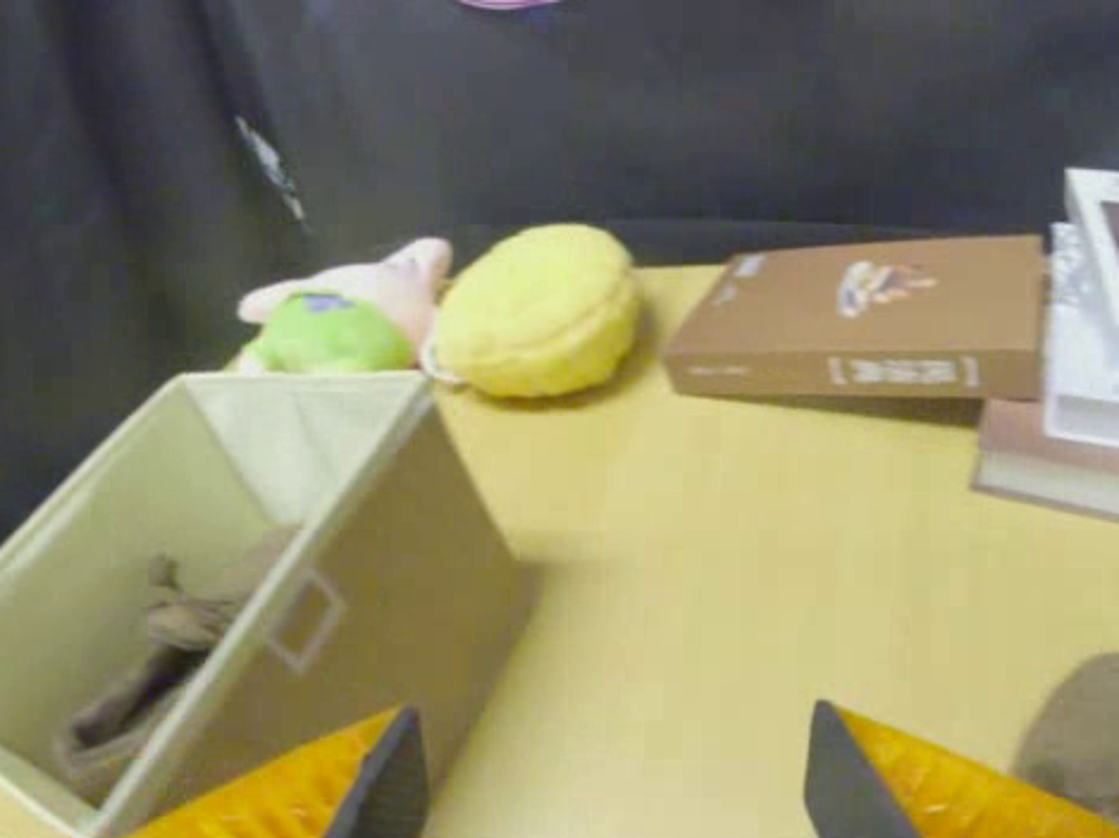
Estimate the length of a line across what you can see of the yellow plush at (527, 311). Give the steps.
Real size ≈ 15.5 cm
Edges: (437, 311), (638, 311)
Size in pixels = 638 − 437 = 201 px
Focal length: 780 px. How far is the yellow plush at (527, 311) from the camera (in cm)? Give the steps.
Distance from the camera = focal length × real size / size in pixels = 780 × 15.5 / 201 = 60.1 cm
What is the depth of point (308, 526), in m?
0.28
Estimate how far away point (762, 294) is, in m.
0.60
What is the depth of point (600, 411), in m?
0.59
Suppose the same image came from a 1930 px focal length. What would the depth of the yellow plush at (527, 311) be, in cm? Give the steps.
Distance from the camera = focal length × real size / size in pixels = 1930 × 15.5 / 201 = 148.8 cm
